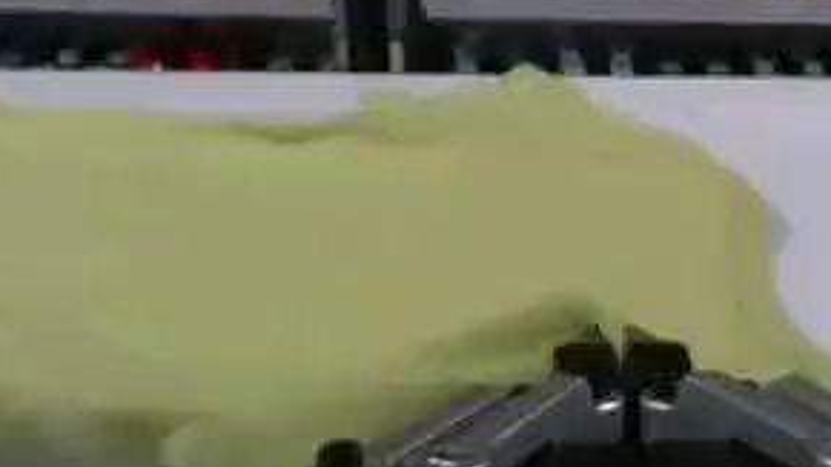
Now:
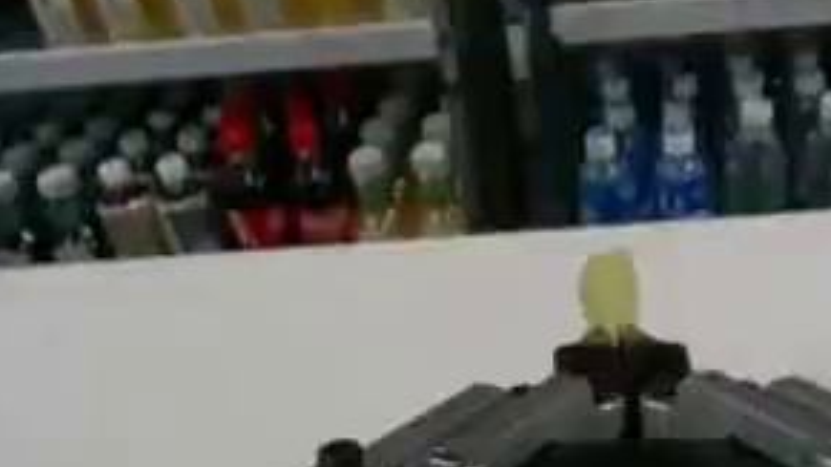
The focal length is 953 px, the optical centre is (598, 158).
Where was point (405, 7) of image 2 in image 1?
out of view
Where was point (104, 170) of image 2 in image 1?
hidden
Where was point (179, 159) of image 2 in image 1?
hidden
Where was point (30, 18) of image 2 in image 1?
out of view
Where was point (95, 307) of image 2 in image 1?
[103, 91]
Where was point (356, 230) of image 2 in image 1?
hidden
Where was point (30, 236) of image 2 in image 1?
out of view
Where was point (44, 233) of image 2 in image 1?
out of view
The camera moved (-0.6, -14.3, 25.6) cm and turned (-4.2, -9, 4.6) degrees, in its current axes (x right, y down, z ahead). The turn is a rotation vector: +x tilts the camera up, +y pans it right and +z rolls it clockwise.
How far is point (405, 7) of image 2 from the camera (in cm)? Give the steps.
Match in image 1: out of view, so can't triangulate
Depth ≈ 94.9 cm
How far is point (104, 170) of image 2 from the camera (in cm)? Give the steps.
Match in image 1: hidden, so can't triangulate
Depth ≈ 105.5 cm
